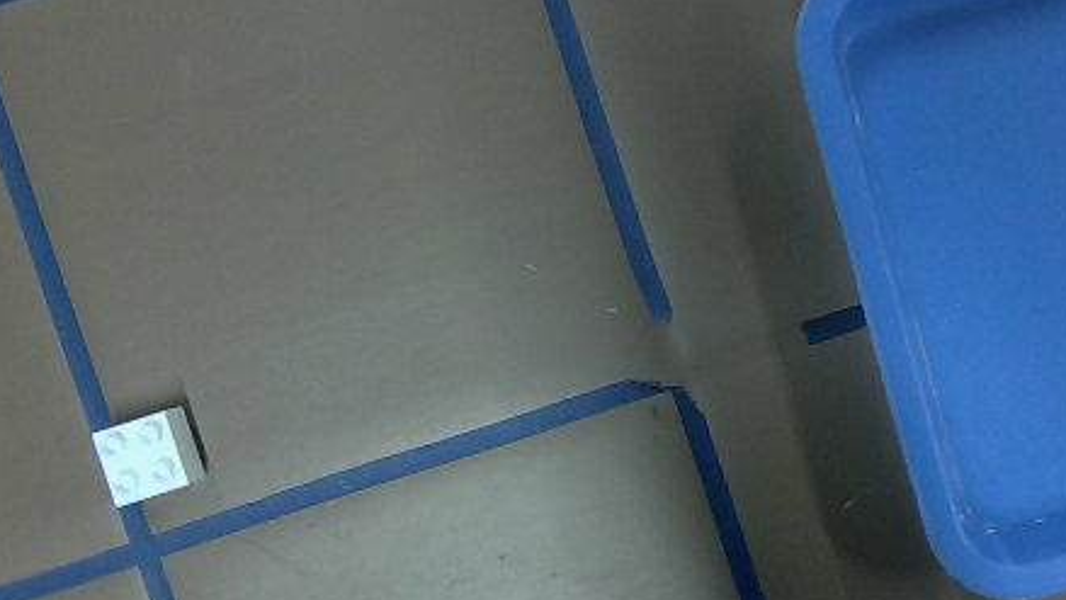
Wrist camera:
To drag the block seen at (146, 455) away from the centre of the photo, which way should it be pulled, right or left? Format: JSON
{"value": "left"}
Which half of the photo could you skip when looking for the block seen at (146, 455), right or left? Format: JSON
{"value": "right"}
